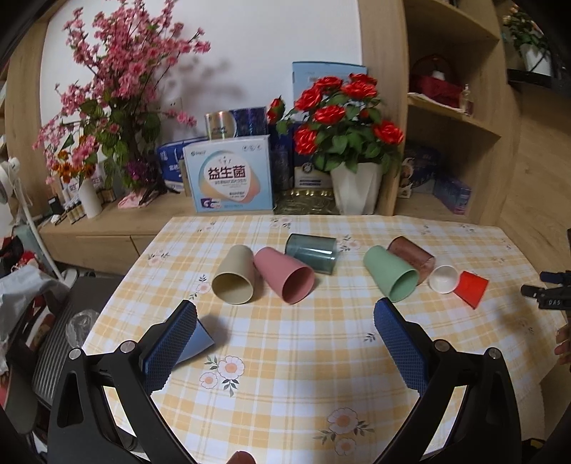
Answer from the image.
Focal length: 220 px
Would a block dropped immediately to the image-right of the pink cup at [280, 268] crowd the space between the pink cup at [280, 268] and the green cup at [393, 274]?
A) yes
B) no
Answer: A)
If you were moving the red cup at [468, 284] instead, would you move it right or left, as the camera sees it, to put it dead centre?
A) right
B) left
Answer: B)
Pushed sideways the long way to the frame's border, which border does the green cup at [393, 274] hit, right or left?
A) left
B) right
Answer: A)
